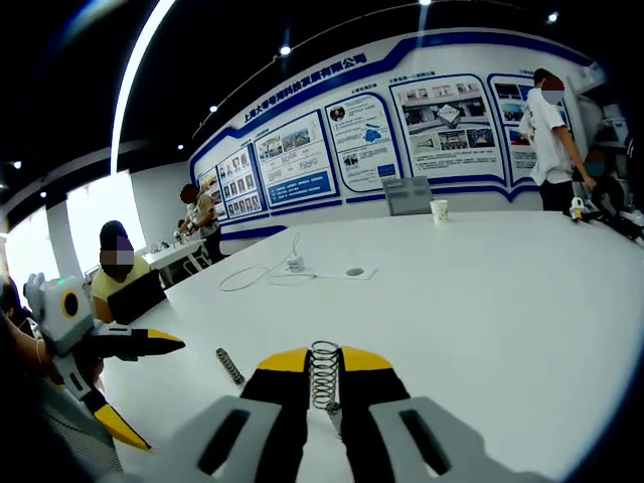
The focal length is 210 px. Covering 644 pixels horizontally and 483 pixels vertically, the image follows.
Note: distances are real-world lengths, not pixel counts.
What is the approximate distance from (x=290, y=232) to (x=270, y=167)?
198.4 cm

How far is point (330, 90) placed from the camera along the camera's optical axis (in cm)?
188.5

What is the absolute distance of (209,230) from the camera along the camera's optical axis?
2.299 m

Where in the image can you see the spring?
(324, 375)

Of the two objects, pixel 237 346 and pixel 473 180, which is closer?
pixel 237 346

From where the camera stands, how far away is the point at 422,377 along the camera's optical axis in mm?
184

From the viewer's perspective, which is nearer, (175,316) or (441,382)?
(441,382)

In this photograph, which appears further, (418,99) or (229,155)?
(229,155)

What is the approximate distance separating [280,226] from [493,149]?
9.490ft

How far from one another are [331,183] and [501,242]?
212.4 cm

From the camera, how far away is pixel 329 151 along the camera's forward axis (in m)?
2.218

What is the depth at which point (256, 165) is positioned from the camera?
9.413ft

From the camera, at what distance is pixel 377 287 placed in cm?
40.4

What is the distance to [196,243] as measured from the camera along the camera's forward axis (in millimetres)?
2014

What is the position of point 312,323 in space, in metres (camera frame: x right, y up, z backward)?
(-0.022, -0.124, -0.337)

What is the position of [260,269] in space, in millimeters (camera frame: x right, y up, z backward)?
(-214, -66, -666)

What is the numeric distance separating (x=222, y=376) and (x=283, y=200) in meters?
2.789

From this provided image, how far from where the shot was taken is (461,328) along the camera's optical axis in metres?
0.231
